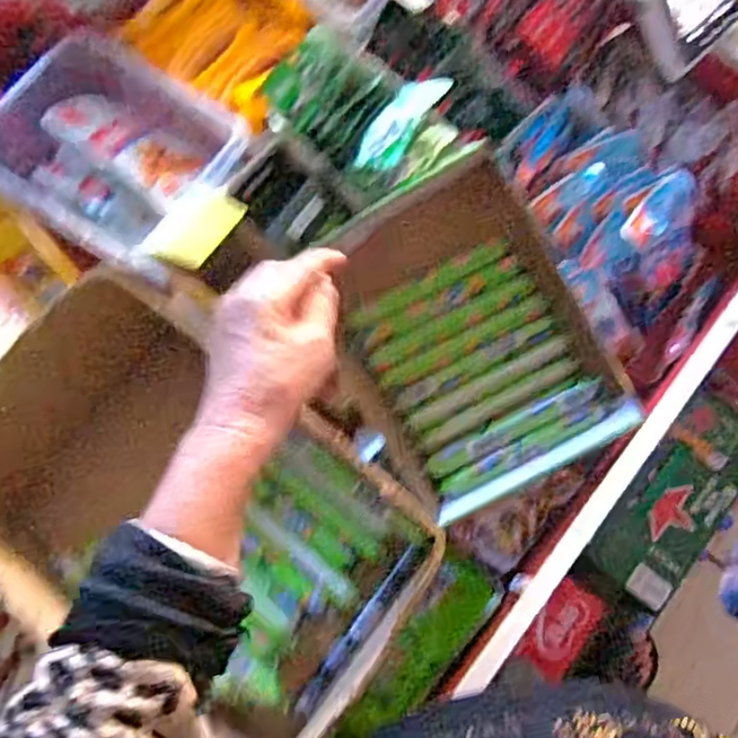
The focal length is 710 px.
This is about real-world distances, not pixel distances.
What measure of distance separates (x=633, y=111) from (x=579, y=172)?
9.2 centimetres

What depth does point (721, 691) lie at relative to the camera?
1164 millimetres

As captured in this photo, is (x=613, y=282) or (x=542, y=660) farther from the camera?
(x=542, y=660)

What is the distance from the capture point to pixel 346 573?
55.1 centimetres

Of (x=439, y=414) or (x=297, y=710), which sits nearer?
(x=297, y=710)

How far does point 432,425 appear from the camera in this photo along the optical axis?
23.47 inches

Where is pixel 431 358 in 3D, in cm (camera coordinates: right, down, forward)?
(5.4, -0.9, 58.8)

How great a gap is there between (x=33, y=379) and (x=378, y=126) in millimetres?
328

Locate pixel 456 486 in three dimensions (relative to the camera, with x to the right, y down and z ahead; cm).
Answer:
(7.5, 9.8, 58.9)

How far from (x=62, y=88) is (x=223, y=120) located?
16.2 centimetres

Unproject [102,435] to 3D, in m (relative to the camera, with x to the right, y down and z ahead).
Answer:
(-0.196, 0.049, 0.560)

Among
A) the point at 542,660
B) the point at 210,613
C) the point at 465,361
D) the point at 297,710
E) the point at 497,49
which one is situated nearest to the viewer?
the point at 210,613

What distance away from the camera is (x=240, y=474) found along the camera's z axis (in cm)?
36.2

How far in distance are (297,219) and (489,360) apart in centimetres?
20.5

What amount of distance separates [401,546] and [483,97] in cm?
42.0

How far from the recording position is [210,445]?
0.362 metres

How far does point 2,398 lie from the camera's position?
1.710 feet

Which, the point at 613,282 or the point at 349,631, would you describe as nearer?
the point at 349,631

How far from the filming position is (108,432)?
0.563 metres

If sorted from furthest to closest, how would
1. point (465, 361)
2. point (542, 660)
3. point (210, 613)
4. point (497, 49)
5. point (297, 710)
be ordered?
point (542, 660) > point (497, 49) > point (465, 361) > point (297, 710) > point (210, 613)

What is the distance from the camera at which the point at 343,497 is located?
1.841 feet

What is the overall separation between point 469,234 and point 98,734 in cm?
40.2

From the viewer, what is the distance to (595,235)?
1.970 feet
